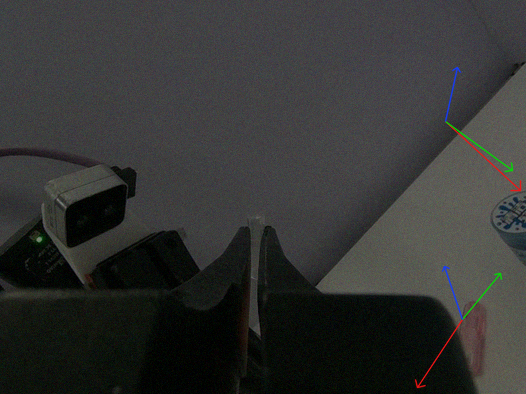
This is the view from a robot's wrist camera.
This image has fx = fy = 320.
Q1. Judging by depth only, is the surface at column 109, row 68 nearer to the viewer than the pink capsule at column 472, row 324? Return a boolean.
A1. false

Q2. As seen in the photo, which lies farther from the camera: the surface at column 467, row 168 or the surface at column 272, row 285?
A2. the surface at column 467, row 168

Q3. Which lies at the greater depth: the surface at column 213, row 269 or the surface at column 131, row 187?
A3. the surface at column 131, row 187

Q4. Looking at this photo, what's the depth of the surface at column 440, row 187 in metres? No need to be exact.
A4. 0.58 meters

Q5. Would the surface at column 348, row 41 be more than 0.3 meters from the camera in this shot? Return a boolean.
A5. true

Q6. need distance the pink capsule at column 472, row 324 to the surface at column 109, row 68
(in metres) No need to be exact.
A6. 0.63 meters

